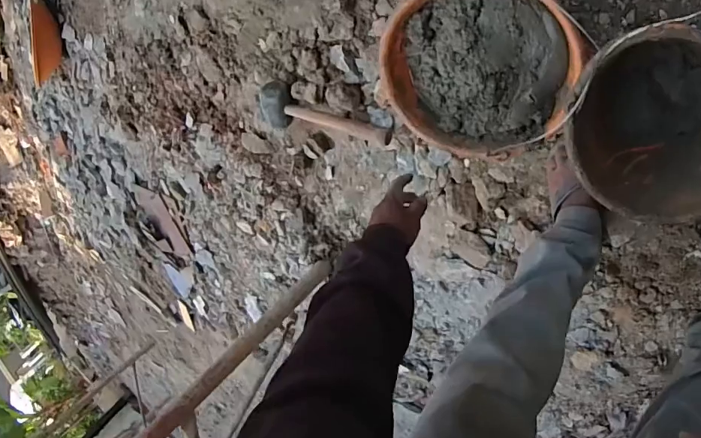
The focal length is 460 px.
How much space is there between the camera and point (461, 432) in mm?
436

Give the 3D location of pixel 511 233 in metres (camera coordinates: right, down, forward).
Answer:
(0.283, 0.029, 0.788)

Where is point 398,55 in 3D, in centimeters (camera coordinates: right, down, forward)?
(6.2, -21.8, 59.0)

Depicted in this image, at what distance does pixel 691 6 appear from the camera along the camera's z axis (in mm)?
443

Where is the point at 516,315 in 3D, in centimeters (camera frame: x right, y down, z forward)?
(20.2, 12.3, 54.2)

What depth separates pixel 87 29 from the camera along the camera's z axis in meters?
1.36

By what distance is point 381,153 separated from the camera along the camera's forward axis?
0.89 metres

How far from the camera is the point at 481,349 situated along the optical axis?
0.52m

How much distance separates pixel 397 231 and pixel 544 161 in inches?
12.68

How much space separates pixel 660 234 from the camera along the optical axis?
0.64 meters

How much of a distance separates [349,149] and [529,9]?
50.9 centimetres

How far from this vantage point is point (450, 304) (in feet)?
3.32

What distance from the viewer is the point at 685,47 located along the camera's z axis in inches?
18.06

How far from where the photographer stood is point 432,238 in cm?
91.6
